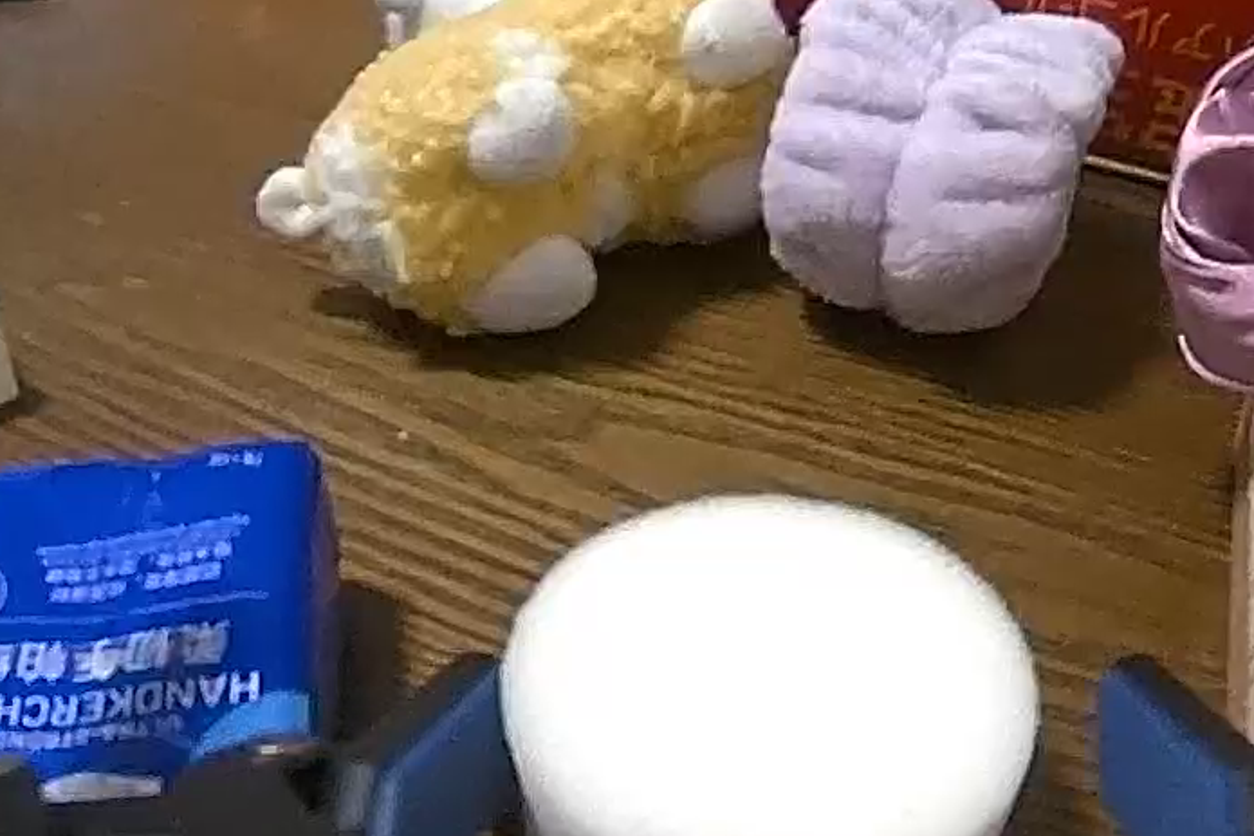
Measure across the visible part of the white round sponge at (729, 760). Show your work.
True size: about 4.7 cm
Endpoints: (513, 760), (1034, 760)
Size in pixels = 1034 - 513 = 521 px
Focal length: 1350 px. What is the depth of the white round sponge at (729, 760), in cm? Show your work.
Depth = focal length * true size / size in pixels = 1350 * 4.7 / 521 = 12.2 cm
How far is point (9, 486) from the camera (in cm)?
16.4
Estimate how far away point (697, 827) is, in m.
0.108
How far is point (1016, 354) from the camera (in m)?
0.264
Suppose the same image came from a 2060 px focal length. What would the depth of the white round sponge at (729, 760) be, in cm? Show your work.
Depth = focal length * true size / size in pixels = 2060 * 4.7 / 521 = 18.6 cm
